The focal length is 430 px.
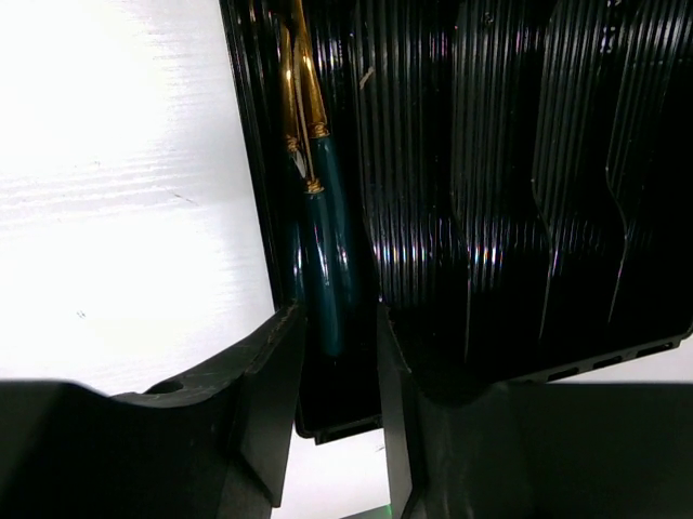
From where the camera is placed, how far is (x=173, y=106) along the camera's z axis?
0.163 m

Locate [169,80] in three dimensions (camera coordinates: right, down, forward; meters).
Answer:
(-0.070, -0.066, 0.159)

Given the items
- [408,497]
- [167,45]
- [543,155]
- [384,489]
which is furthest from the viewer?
[384,489]

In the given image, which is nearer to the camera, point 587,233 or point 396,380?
point 396,380

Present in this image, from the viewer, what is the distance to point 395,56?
0.565 ft

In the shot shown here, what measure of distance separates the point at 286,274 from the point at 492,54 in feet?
0.424

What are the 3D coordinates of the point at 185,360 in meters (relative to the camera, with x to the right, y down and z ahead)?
(-0.085, 0.052, 0.210)

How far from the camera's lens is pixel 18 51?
0.144m

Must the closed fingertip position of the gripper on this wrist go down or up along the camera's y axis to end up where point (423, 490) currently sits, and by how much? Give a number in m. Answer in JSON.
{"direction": "down", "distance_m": 0.019}

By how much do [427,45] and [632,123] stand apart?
0.375 ft

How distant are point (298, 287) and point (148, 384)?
0.319 feet

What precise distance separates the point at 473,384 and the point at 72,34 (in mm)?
170

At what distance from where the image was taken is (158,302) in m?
0.194

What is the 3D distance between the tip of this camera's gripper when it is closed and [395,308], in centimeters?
6.8

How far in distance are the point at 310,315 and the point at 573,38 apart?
170 mm

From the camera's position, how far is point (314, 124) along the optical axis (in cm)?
16.7

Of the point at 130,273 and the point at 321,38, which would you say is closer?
the point at 321,38

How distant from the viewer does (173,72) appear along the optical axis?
15.8 centimetres

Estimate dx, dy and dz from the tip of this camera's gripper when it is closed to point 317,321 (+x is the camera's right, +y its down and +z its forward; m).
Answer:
(-0.011, 0.010, 0.041)

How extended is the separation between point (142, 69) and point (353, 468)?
0.252m

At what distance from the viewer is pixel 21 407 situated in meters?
0.033

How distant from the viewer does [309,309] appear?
0.190m

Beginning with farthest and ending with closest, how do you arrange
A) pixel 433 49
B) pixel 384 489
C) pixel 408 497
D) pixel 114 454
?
pixel 384 489 → pixel 433 49 → pixel 408 497 → pixel 114 454

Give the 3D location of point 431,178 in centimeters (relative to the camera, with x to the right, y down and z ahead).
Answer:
(3.5, -3.6, 19.6)

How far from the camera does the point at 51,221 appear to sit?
168 mm

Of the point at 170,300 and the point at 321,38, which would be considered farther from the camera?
the point at 170,300

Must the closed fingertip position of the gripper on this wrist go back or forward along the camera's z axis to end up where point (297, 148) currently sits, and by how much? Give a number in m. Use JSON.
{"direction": "forward", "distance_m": 0.019}
